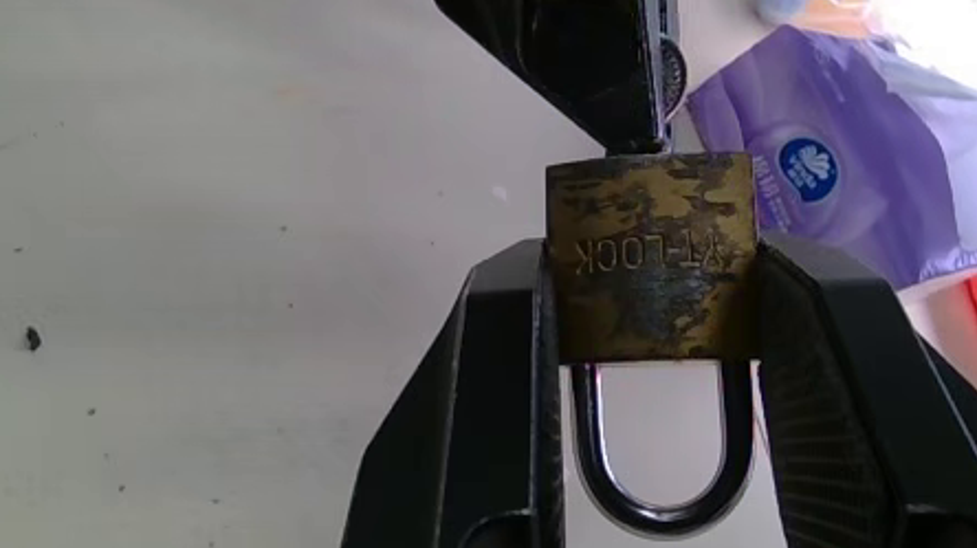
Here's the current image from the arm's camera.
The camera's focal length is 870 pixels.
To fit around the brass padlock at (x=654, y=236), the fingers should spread 2.3 cm.
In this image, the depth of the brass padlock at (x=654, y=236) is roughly 9.7 cm.
